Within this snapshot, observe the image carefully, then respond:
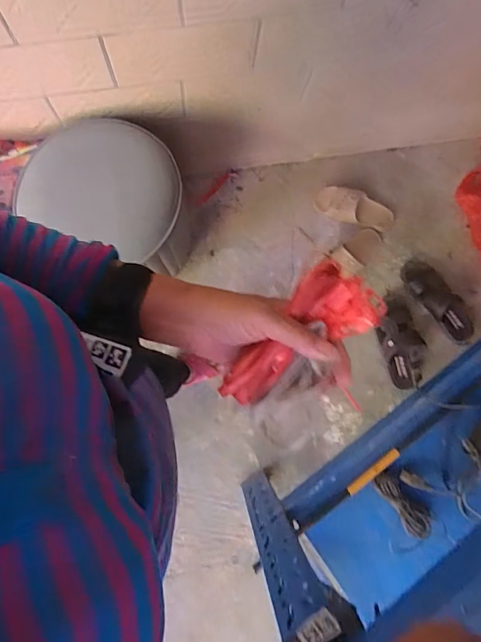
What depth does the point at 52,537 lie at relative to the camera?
7.84 inches

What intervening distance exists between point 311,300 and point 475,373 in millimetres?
814

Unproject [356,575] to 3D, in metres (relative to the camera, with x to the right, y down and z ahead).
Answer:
(0.219, 0.480, 0.921)

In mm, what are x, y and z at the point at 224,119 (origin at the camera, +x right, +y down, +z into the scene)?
(-41, -518, 1026)

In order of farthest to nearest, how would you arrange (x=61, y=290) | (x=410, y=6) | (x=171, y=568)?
1. (x=171, y=568)
2. (x=410, y=6)
3. (x=61, y=290)

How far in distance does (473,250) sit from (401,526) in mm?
849

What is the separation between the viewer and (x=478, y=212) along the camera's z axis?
4.436 ft

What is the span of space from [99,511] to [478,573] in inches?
19.05

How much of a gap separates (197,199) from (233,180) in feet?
0.428

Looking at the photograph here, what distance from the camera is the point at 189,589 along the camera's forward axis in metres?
1.222

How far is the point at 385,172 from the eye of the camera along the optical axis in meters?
1.366

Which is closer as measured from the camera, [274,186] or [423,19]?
[423,19]

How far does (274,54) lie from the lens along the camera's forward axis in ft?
2.585

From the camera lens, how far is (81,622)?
0.647 ft

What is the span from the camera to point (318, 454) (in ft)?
4.222

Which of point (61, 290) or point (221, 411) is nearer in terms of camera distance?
point (61, 290)

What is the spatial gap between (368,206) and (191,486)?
0.969m

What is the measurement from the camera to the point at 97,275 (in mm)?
333

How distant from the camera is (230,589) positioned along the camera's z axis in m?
1.227

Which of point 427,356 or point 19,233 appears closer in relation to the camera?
point 19,233

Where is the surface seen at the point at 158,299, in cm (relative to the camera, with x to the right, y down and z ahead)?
(-6.7, -2.0, 34.1)

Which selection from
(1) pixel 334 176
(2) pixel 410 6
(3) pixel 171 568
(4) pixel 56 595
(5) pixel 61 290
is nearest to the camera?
(4) pixel 56 595

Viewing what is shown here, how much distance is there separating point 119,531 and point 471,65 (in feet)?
3.954
